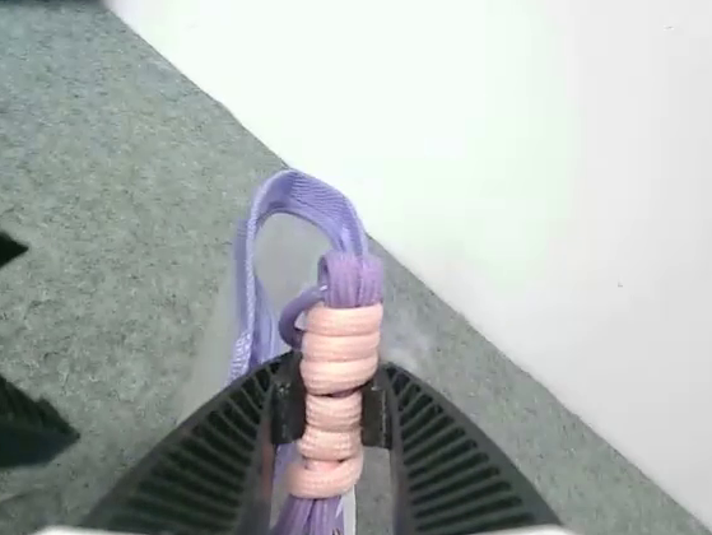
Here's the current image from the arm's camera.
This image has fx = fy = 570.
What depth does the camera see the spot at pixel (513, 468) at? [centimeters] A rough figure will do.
9 centimeters
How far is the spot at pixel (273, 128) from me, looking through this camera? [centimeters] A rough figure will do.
57 centimeters
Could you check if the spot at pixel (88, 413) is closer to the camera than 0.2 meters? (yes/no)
No
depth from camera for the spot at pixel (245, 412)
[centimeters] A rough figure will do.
11 centimeters
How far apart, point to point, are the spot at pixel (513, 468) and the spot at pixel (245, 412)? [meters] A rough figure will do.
0.05 meters
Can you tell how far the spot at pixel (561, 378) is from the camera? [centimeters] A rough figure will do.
54 centimeters
